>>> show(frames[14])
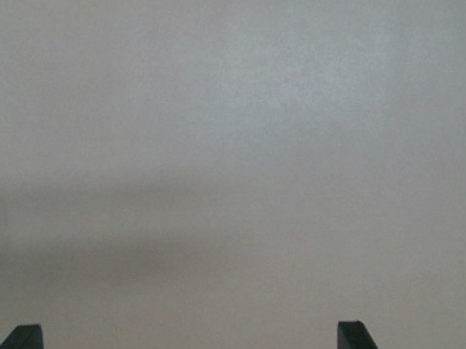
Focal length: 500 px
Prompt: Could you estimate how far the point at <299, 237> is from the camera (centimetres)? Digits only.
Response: 62.0

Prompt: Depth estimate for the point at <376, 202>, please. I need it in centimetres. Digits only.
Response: 61.9

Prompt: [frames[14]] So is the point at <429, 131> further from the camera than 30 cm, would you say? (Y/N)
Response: Y

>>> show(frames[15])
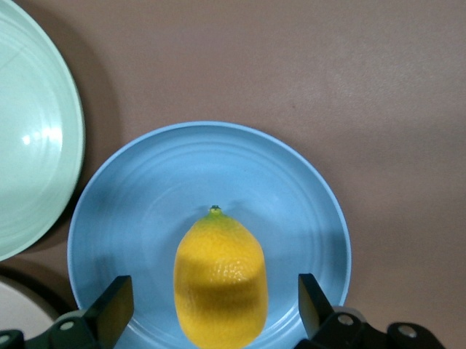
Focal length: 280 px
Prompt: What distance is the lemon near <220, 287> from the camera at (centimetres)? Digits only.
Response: 15.4

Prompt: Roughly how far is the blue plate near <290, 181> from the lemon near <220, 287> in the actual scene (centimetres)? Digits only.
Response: 8.5

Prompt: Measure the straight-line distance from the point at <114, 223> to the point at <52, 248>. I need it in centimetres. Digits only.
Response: 6.7

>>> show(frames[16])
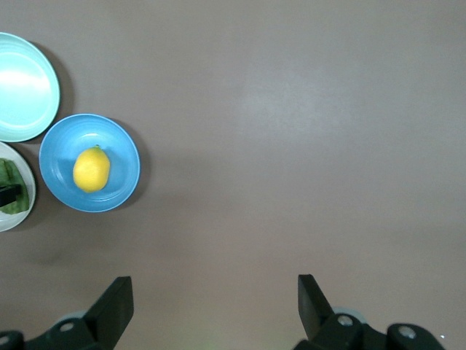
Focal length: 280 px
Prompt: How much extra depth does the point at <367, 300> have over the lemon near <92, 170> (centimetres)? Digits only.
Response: 12.8

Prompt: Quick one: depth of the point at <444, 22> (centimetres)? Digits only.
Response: 54.7

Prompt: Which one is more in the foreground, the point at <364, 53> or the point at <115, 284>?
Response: point at <115, 284>

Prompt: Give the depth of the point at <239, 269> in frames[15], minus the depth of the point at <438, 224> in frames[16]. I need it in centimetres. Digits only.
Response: -46.1

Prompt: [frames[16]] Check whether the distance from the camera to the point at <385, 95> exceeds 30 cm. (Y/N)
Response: Y

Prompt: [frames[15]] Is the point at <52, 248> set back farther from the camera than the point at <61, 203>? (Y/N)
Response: Y

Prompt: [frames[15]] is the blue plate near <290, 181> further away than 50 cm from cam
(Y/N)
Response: N

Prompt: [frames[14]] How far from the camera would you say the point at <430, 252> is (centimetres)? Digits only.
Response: 62.8

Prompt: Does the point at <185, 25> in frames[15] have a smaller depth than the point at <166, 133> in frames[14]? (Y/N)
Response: Y

